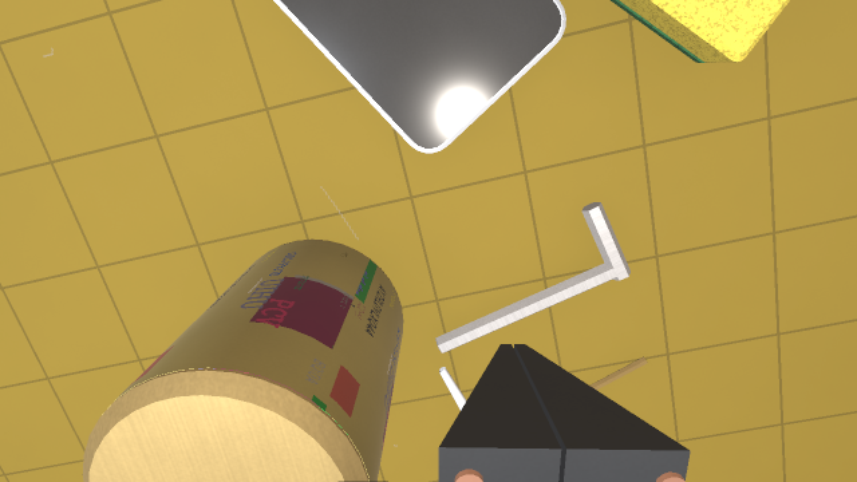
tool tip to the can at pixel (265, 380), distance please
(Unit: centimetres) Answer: The can at pixel (265, 380) is 7 centimetres away.
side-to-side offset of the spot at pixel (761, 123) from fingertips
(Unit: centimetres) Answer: Just about 10 centimetres right.
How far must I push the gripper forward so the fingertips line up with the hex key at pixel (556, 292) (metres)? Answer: 0.06 metres more.
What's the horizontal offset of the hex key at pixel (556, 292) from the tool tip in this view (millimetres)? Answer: Close to 27 millimetres right.
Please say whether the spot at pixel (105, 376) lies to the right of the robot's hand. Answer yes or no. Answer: No.
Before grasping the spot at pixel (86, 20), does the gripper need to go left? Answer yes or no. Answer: Yes.
